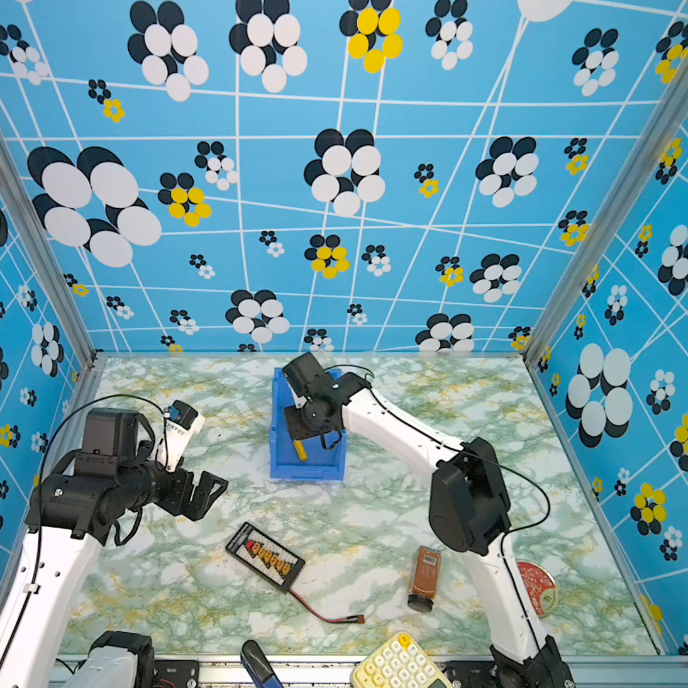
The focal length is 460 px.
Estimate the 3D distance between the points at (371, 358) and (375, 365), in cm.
2.9
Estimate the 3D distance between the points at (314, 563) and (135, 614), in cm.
33.5
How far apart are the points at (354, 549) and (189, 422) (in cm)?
45.2
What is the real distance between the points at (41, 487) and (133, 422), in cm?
12.4
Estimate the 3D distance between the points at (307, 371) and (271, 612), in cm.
43.5
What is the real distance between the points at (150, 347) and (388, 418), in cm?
80.3
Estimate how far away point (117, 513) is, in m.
0.515
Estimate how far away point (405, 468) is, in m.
1.015
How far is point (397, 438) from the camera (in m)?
0.632
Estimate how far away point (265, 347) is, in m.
1.256
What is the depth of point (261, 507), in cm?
95.5
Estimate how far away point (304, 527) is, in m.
0.928
